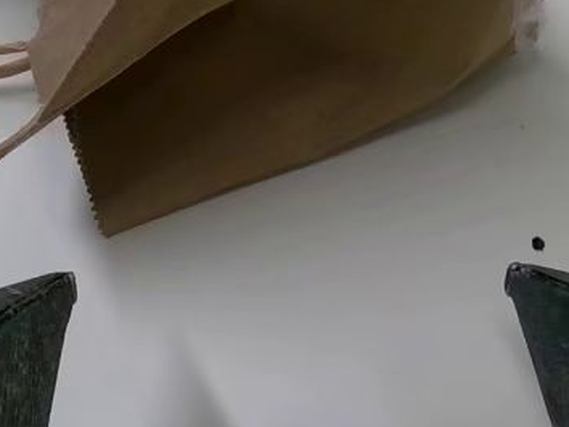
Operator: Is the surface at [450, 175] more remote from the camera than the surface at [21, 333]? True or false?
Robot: True.
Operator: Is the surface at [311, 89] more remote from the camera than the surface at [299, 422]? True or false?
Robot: True.
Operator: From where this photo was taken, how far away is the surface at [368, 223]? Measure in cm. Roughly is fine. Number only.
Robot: 15
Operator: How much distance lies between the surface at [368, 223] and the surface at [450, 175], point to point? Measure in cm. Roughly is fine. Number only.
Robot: 2
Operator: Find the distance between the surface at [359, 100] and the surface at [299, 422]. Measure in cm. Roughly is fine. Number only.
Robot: 8
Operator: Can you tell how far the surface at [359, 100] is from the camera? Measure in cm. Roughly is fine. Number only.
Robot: 17
